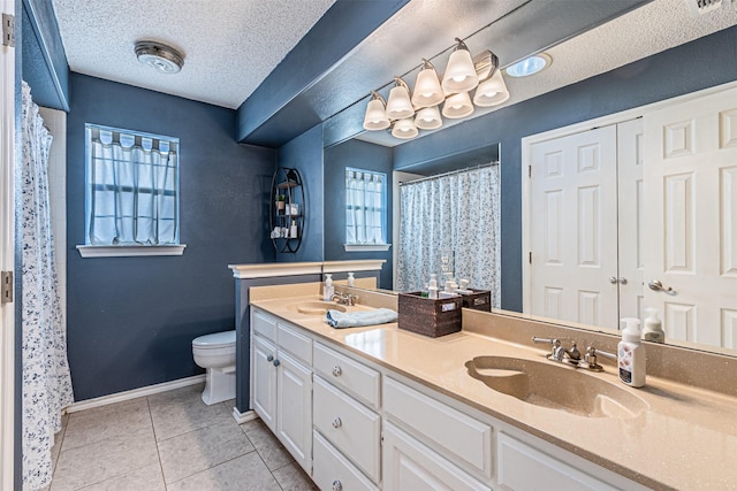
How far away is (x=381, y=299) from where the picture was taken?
201 centimetres

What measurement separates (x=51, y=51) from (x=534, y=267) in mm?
2578

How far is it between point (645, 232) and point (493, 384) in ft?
2.19

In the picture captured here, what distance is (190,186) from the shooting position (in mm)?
2861

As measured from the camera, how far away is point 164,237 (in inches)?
108

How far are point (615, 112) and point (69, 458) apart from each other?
10.1 ft

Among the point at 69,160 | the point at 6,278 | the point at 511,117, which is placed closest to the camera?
the point at 6,278

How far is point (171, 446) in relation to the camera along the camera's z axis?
2.00m

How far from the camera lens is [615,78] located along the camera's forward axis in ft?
3.59

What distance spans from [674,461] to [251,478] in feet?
5.89

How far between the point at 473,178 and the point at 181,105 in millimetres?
2588

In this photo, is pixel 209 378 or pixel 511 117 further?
pixel 209 378

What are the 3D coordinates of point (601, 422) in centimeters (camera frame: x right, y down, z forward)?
(52, 39, 75)

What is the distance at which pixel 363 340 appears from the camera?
1.37 metres

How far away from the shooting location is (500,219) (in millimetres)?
1434

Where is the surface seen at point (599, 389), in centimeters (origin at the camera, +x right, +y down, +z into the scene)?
(66, 41, 97)

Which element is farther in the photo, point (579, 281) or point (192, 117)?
point (192, 117)

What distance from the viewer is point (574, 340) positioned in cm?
115

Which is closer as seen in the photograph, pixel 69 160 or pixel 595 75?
pixel 595 75

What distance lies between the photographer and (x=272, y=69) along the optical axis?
2.39m

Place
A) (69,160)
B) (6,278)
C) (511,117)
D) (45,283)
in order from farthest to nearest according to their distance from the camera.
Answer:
(69,160), (45,283), (511,117), (6,278)

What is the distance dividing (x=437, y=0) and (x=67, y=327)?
3.07 metres

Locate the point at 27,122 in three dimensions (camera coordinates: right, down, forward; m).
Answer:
(-1.69, -0.61, 1.67)
